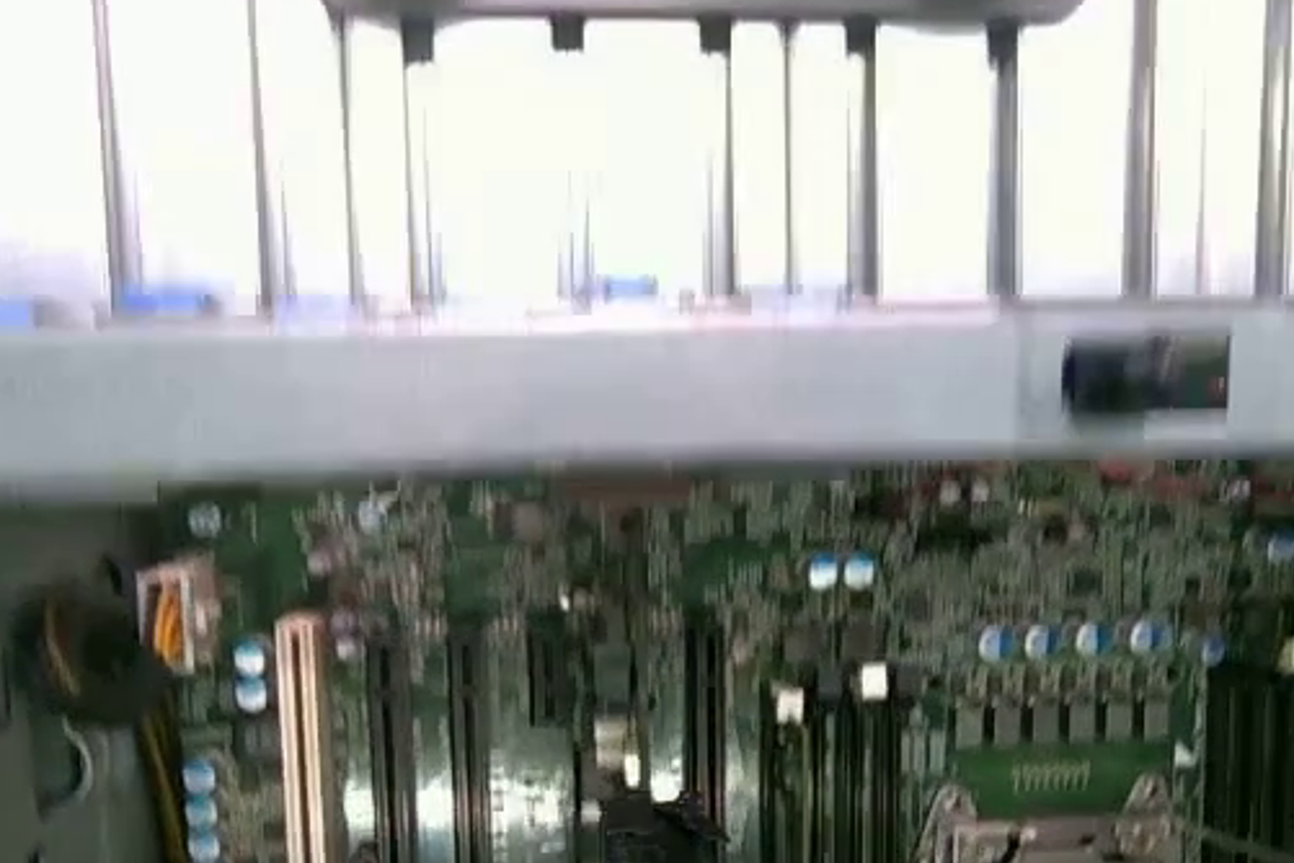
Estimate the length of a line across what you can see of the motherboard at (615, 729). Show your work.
Physical size ≈ 27.4 cm
Endpoints: (182, 729), (1204, 729)
Size in pixels = 1204 − 182 = 1022 px
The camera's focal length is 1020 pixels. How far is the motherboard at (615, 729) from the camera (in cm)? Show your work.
Distance from the camera = focal length × physical size ÷ size in pixels = 1020 × 27.4 ÷ 1022 = 27.3 cm
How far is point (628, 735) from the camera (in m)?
0.266
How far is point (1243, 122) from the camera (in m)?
0.283
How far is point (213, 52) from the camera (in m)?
0.264
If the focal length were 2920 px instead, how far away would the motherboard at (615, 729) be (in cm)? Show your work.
Distance from the camera = focal length × physical size ÷ size in pixels = 2920 × 27.4 ÷ 1022 = 78.3 cm
